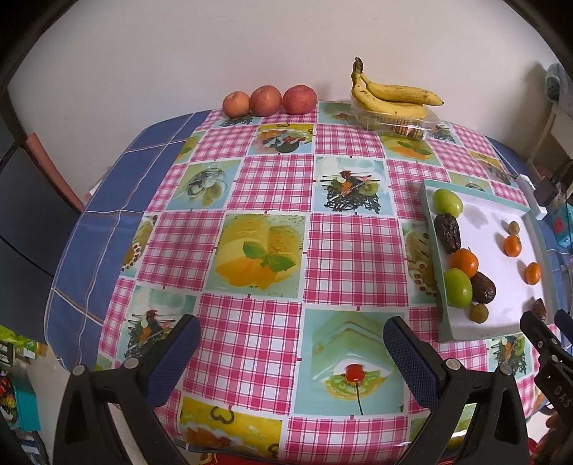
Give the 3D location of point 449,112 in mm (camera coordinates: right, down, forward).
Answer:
(429, -374, 382)

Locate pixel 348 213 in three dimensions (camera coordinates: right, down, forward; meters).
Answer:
(0.078, -0.051, 0.287)

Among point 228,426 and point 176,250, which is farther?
point 176,250

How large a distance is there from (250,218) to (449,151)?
1.413 feet

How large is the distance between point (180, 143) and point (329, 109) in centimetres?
36.1

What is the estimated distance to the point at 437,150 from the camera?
34.0 cm

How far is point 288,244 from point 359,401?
20.0cm

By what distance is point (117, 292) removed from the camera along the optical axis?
0.260 metres

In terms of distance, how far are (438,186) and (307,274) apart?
9.61 inches

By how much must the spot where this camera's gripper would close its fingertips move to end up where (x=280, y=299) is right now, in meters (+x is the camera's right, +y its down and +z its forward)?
(-0.010, 0.019, 0.109)

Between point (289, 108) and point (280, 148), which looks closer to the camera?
point (280, 148)

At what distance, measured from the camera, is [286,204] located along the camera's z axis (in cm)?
30.4

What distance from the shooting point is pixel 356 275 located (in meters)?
0.245

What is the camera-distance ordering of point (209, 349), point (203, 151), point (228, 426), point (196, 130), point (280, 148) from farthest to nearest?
point (196, 130), point (203, 151), point (280, 148), point (209, 349), point (228, 426)

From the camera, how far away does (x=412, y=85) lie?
1.186ft

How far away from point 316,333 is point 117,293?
0.297 m

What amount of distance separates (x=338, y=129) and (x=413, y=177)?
0.180m

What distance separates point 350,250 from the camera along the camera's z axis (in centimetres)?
26.1

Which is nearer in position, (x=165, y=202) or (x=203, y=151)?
(x=165, y=202)

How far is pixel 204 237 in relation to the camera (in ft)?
0.953

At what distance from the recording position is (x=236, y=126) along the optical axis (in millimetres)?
429

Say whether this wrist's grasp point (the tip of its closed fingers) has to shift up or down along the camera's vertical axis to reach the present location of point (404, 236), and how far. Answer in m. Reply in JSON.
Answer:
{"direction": "up", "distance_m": 0.054}

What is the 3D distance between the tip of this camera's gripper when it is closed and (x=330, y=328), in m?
0.108

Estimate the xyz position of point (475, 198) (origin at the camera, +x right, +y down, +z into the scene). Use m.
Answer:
(0.315, -0.090, 0.266)

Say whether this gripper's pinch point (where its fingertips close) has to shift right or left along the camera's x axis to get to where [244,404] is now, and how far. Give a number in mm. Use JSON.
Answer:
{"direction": "left", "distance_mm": 46}

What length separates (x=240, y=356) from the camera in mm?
210

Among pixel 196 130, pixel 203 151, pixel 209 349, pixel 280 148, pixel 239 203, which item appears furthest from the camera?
pixel 196 130
